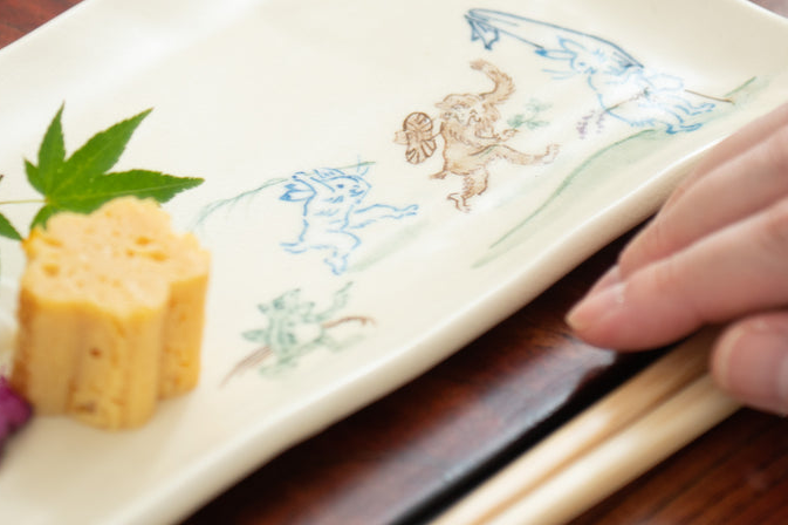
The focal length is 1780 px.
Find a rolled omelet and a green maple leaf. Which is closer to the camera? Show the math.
Rolled omelet: pixel (109, 314), depth ≈ 30.4 cm
Green maple leaf: pixel (93, 171), depth ≈ 33.9 cm
Comparison: 30.4 < 33.9
Closer: rolled omelet
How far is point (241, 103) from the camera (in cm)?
39.2
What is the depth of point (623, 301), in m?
0.33
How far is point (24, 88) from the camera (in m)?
0.39
